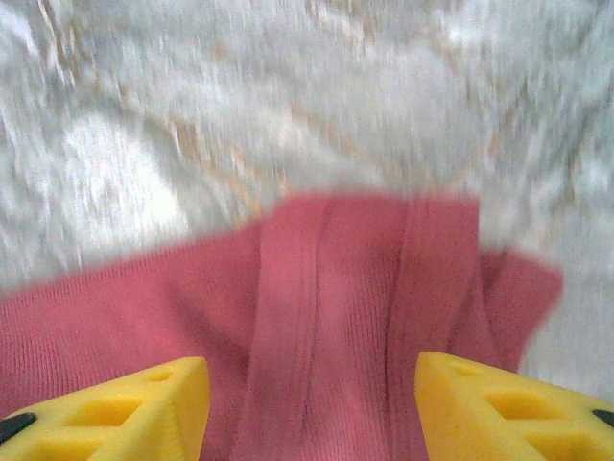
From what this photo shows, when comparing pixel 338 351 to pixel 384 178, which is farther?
pixel 384 178

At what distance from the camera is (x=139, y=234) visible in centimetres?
16.4

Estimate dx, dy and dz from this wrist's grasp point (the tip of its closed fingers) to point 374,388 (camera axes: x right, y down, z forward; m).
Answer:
(0.021, 0.016, 0.028)

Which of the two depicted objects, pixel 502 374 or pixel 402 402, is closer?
pixel 502 374

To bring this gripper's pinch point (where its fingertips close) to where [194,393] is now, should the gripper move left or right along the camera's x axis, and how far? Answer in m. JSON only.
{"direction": "left", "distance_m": 0.027}

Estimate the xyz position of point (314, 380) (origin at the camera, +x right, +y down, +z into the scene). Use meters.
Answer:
(0.002, 0.050, 0.125)

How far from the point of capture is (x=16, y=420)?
6.4 centimetres

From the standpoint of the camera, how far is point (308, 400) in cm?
12.4

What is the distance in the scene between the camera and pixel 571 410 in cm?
6.2

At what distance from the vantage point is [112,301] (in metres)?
0.156

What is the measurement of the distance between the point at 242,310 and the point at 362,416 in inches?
2.27

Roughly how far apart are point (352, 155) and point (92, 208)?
11.9 cm

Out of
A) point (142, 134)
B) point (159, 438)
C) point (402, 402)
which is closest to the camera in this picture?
point (159, 438)

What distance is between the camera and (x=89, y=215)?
16.9 centimetres

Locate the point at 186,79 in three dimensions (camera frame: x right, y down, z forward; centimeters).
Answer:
(-5.5, -6.9, 17.0)

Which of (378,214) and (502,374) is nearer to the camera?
(502,374)

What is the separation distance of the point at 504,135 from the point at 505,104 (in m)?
0.013

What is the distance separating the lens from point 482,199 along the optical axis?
14.1cm

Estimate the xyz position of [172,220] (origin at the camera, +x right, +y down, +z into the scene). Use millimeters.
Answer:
(-59, -5, 162)

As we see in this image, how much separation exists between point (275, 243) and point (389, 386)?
0.062m

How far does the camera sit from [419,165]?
5.77 inches

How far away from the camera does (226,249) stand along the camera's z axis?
15.3 cm

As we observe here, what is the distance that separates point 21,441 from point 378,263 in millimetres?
99

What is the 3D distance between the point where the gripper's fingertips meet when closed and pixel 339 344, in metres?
0.032

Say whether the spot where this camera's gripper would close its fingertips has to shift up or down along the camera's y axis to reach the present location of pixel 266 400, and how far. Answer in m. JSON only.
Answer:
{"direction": "down", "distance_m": 0.022}

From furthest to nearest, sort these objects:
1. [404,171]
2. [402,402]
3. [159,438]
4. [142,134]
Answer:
[142,134]
[404,171]
[402,402]
[159,438]

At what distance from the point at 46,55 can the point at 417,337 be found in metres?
0.216
